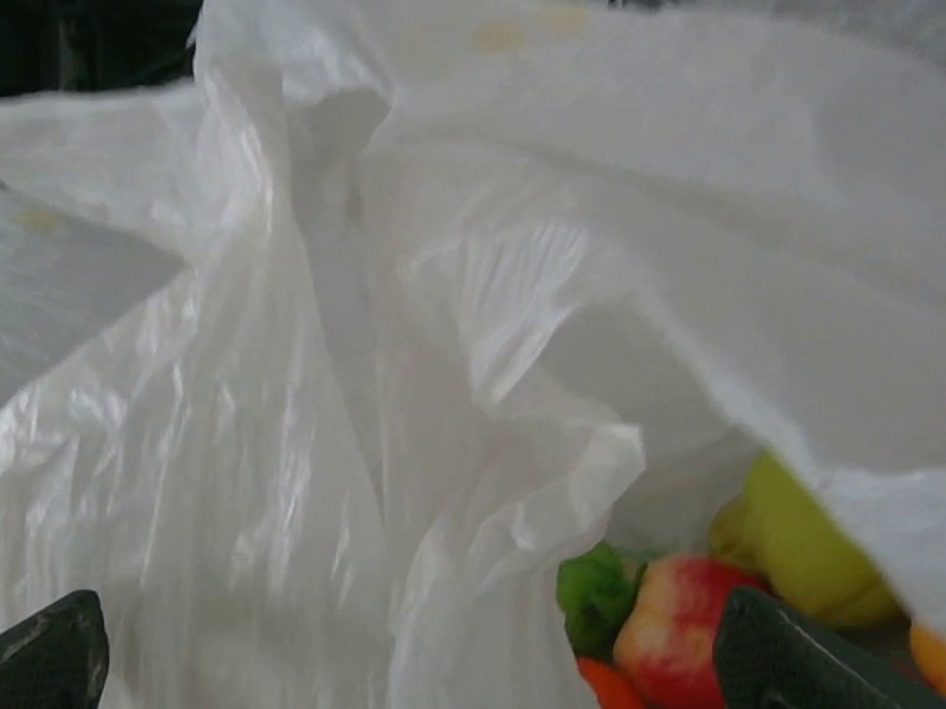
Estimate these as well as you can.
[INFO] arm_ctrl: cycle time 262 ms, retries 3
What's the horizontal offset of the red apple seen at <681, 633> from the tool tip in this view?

9.8 cm right.

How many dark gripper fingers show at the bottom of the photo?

Two dark gripper fingers are visible.

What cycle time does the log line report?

The log line reports a cycle time of 262 ms.

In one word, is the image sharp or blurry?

Blurry

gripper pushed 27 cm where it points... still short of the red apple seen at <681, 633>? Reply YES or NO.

NO.

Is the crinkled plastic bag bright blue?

No, it's white.

